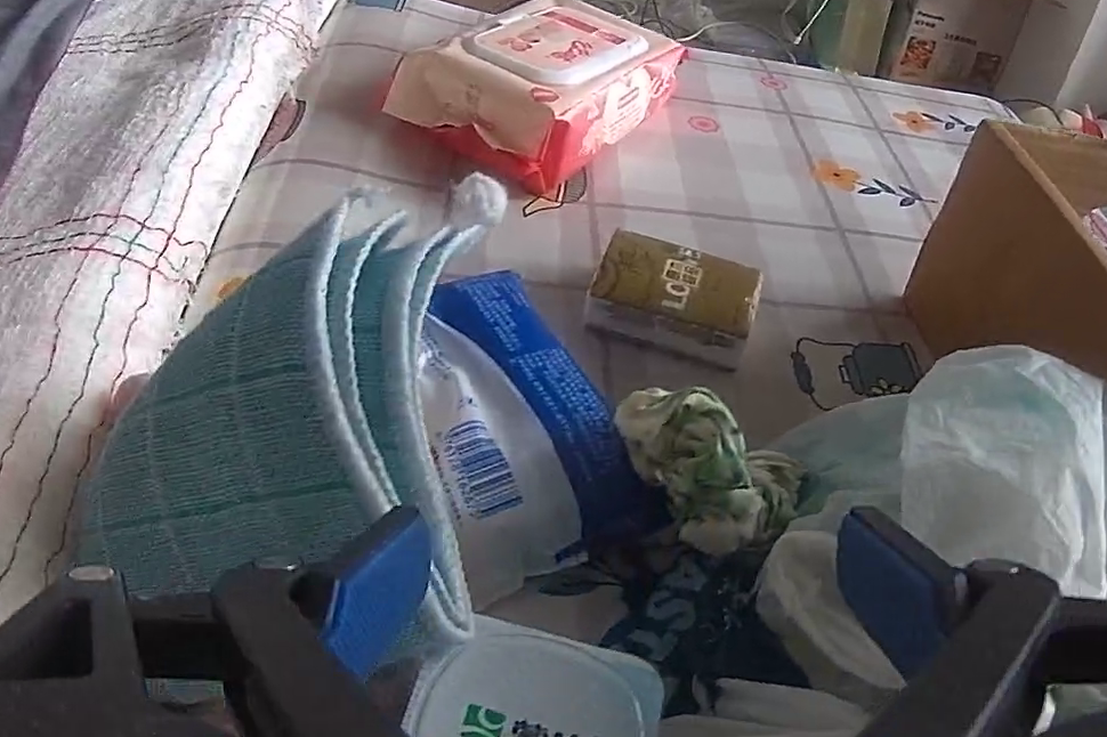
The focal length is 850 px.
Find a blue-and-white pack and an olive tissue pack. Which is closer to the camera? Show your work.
Blue-and-white pack: at (512, 424), depth: about 28.9 cm
Olive tissue pack: at (672, 299), depth: about 38.5 cm
Comparison: 28.9 < 38.5
Answer: blue-and-white pack
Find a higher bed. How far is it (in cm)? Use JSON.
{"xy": [56, 94], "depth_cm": 40.9}
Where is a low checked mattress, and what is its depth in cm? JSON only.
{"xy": [775, 116], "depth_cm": 60.3}
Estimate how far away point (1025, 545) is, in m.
0.20
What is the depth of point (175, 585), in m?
0.19
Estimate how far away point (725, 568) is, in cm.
28.0
